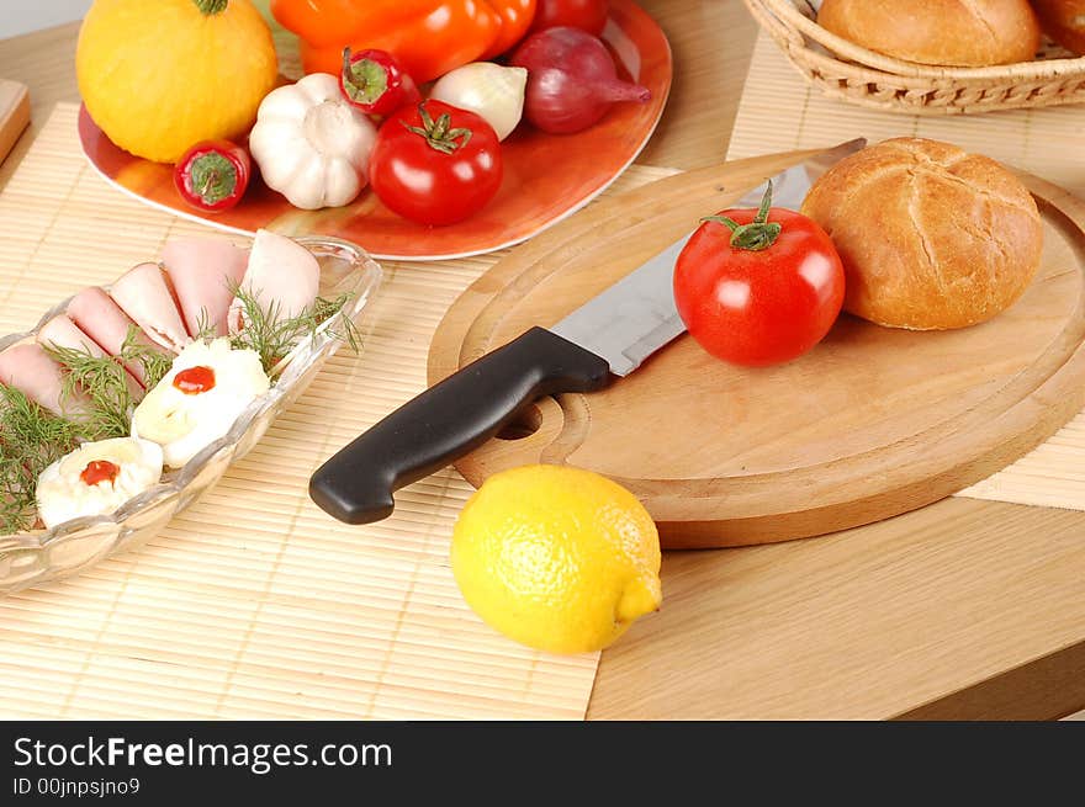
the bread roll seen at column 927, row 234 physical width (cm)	10.1
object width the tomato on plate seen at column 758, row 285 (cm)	6.8
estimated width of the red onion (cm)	5.2
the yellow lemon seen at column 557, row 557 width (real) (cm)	6.6
